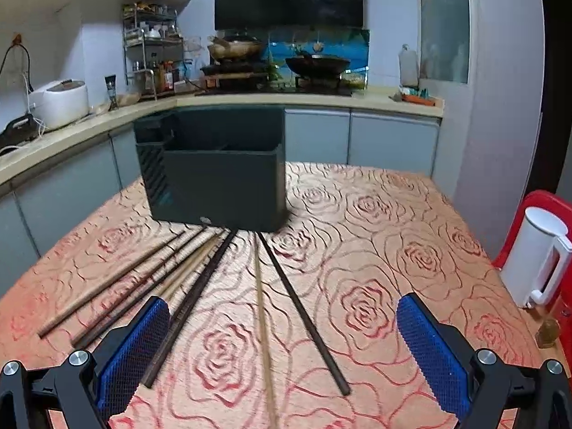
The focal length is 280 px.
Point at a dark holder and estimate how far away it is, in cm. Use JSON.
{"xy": [212, 166], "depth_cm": 35.3}
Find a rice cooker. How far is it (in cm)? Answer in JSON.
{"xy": [61, 102], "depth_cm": 82.0}
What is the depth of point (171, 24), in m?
1.364
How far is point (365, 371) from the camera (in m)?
0.204
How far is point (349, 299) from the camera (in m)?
0.279
